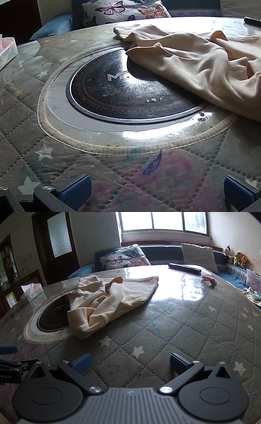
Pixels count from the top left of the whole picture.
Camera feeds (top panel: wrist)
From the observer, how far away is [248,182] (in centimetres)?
14.5

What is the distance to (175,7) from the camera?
1681 mm

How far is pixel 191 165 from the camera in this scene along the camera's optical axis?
0.563 ft

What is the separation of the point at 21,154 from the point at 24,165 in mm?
20

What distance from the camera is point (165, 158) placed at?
182 mm

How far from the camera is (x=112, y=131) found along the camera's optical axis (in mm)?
221

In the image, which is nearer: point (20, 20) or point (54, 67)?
point (54, 67)

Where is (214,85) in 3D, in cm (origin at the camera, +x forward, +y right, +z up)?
(22.3, 9.6, 2.5)

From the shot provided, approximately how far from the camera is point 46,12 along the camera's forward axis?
65.60 inches

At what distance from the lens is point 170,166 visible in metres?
0.175

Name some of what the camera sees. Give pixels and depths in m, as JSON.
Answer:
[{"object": "black inset disc", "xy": [128, 95], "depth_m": 0.274}]

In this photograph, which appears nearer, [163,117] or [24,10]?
[163,117]

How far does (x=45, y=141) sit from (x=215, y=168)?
0.182 metres

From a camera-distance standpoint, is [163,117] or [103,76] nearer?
[163,117]

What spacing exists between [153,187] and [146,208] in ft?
0.065

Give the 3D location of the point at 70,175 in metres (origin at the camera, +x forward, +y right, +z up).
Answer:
(0.178, -0.058, -0.063)

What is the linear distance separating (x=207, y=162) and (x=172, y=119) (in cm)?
6.9

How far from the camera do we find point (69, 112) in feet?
0.846
